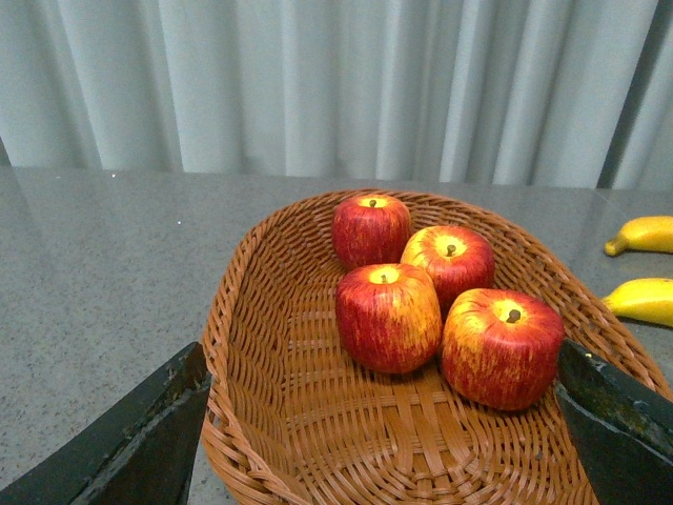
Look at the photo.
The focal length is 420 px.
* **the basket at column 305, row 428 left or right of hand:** Left.
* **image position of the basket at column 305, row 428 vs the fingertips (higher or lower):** Lower.
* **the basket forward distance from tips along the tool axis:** 8.4 cm.
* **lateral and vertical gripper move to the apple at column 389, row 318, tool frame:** Right 2.3 cm / down 8.5 cm.
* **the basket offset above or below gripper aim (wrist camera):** Down 13.8 cm.
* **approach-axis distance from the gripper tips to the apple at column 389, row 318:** 12.0 cm.
